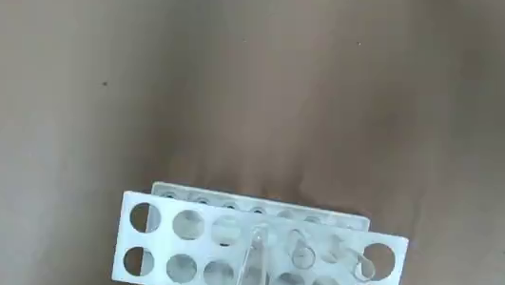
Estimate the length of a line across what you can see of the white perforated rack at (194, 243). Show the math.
Real span ≈ 21.9 cm
Edge pixels: (119, 232), (398, 279)
Apparent span = √((398 − 119)² + (279 − 232)²) = 283 px
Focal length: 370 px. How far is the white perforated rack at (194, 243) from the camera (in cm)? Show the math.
Distance from the camera = focal length × real span ÷ apparent span = 370 × 21.9 ÷ 283 = 28.6 cm
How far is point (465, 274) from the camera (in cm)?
39.7
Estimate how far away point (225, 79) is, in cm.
35.8
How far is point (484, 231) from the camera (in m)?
0.393
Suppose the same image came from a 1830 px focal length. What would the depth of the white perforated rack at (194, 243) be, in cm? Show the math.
Distance from the camera = focal length × real span ÷ apparent span = 1830 × 21.9 ÷ 283 = 141.6 cm
